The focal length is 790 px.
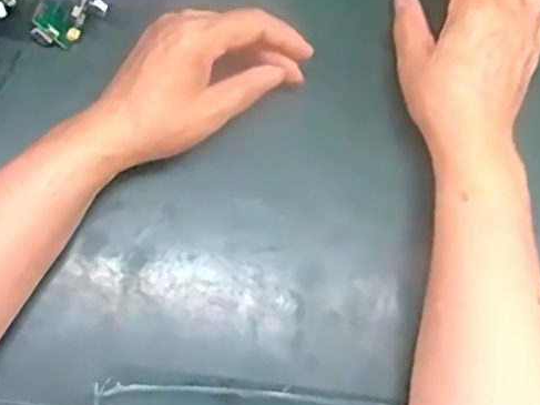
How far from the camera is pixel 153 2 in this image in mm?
496

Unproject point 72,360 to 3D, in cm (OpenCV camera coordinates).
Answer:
(-11.6, 9.3, 45.8)

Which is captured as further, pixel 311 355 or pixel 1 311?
pixel 311 355

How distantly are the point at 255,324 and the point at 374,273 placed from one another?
0.267 feet

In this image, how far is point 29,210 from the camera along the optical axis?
42.3 cm

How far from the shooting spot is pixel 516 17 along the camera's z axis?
483mm

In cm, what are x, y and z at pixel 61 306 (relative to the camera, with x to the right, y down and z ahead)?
(-12.6, 6.3, 46.6)

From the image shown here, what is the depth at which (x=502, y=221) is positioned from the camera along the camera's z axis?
0.458 m

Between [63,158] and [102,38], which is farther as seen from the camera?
[102,38]

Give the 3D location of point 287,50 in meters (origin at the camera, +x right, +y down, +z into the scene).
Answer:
(0.010, -0.090, 0.468)

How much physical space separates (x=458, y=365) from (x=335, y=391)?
0.071 meters

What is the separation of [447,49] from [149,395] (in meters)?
0.266

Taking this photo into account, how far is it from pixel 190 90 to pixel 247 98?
0.040m

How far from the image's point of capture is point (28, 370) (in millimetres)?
456

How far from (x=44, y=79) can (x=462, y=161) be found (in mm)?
259

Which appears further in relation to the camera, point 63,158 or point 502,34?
point 502,34

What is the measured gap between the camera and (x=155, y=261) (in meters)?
0.482

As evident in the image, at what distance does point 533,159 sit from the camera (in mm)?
531

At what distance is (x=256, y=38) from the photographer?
0.452 m

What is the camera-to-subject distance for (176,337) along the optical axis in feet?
1.542

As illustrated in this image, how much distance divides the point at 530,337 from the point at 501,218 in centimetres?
6.5
